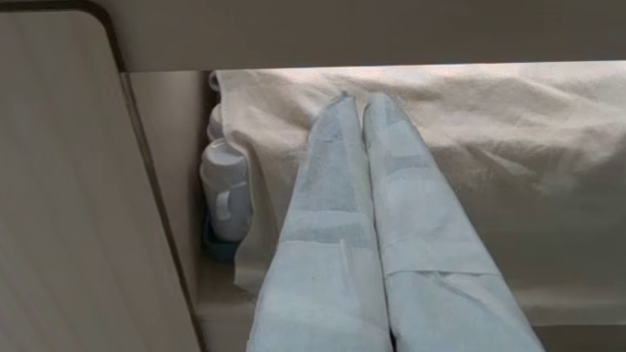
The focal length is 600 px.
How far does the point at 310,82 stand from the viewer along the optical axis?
76.0 centimetres

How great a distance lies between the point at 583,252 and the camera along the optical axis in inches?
30.66

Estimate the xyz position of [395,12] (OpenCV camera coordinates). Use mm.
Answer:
(64, -127, 458)

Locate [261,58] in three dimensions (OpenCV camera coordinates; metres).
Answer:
(-0.042, -0.098, 0.493)

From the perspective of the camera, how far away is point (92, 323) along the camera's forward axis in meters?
0.768

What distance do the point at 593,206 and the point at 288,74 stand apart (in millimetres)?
418

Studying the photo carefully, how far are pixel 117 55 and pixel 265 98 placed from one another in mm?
313

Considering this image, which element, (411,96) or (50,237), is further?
(411,96)

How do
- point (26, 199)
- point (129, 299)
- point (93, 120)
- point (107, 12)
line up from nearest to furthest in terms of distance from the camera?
point (107, 12) → point (93, 120) → point (26, 199) → point (129, 299)

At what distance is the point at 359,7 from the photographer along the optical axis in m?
0.455

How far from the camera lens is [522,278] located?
2.590 feet

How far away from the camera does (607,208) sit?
75.2 centimetres

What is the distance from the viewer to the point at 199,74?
0.795 meters

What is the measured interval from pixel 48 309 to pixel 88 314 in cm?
4.8

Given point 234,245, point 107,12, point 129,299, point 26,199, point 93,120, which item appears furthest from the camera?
point 234,245

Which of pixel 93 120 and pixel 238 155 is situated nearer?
pixel 93 120

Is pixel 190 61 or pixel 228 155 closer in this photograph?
pixel 190 61

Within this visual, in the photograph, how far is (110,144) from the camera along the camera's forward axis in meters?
0.544

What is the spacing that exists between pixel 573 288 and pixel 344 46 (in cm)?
50.4

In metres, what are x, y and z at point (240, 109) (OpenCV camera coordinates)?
(-0.095, -0.088, 0.785)

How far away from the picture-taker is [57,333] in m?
0.782

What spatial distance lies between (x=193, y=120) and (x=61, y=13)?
1.013ft

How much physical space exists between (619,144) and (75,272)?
0.667 m
